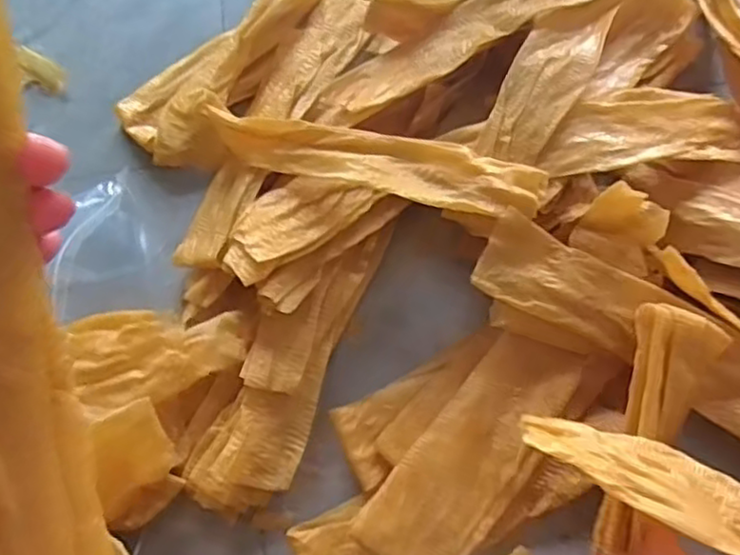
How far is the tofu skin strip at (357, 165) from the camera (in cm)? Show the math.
Endpoints: (204, 115), (545, 191)
True span ≈ 33.2 cm
Apparent span = √((545 − 204)² + (191 − 115)²) = 349 px
Focal length ≈ 680 px
Distance = focal length × true span ÷ apparent span = 680 × 33.2 ÷ 349 = 64.7 cm
